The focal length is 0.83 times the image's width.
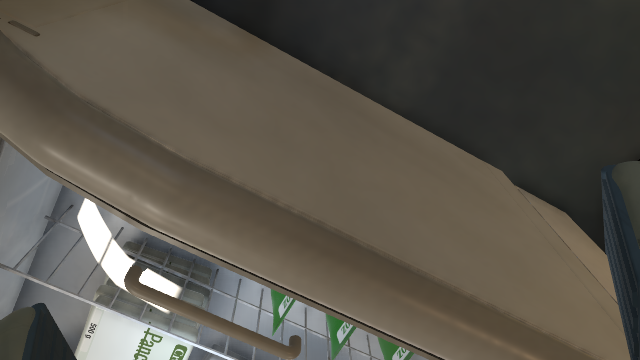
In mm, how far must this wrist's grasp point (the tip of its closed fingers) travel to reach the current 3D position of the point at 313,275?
321

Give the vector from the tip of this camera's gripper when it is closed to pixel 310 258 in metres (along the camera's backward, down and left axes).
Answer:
(-0.313, 0.042, 0.008)

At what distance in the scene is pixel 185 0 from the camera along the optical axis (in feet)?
3.259

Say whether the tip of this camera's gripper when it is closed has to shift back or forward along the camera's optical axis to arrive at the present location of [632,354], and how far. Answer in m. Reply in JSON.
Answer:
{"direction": "back", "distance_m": 0.034}

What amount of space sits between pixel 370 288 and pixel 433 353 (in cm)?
10.0

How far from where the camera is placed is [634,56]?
44.47 inches

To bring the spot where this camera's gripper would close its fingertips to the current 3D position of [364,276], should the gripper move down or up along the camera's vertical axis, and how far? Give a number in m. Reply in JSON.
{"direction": "down", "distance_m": 0.059}

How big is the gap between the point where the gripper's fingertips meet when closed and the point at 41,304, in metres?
0.066

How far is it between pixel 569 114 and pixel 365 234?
2.852 feet

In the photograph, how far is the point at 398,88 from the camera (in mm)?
1146

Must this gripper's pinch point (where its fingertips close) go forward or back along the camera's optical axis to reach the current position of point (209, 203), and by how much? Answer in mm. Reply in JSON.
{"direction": "forward", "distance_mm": 296}

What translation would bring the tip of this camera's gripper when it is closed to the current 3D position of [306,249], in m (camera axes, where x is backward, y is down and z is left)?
(-0.314, 0.034, 0.012)

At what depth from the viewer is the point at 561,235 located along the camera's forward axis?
1.039 meters

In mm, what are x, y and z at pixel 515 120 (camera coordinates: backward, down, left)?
(-1180, -131, -431)

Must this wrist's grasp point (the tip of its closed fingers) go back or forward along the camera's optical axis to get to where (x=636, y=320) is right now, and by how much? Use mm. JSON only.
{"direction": "back", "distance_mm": 40}

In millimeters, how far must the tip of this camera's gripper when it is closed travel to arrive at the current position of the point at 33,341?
63

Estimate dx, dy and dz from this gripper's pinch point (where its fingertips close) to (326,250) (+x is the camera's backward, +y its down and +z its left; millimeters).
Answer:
(-320, 36, -5)

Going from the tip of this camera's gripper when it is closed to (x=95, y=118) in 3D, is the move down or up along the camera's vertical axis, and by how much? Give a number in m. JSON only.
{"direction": "up", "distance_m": 0.071}

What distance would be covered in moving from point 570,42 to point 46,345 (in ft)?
3.937

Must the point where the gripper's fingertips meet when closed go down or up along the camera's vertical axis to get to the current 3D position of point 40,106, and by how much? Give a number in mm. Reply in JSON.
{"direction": "up", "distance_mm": 79}
